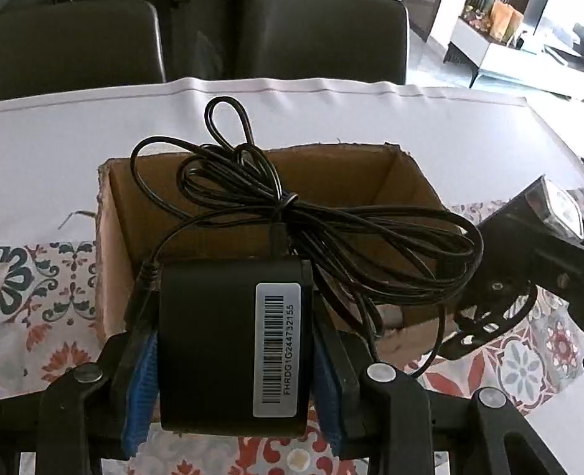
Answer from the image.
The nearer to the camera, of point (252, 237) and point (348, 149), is point (348, 149).
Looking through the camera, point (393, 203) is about 325 mm away.
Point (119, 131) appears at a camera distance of 466 mm.
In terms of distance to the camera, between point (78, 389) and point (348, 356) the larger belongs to point (348, 356).
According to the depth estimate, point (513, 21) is 1979 mm from the camera.
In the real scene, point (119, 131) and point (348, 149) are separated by 336 mm, point to point.
